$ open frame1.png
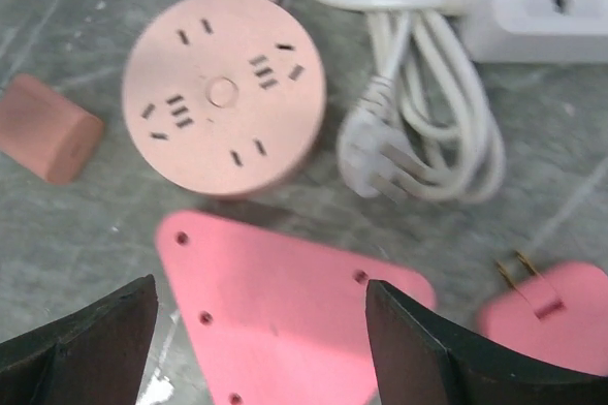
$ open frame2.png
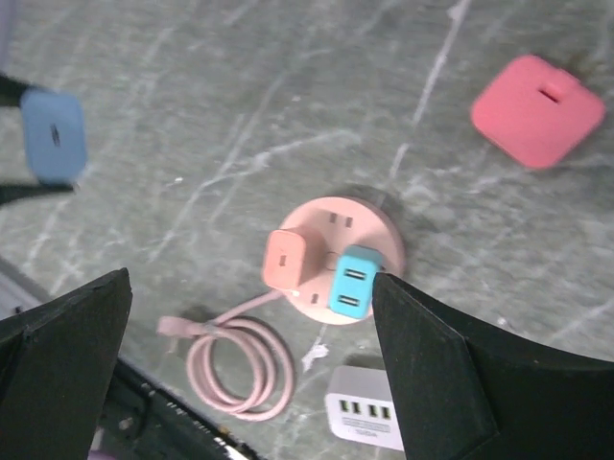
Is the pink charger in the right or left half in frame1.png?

right

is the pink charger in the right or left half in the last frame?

right

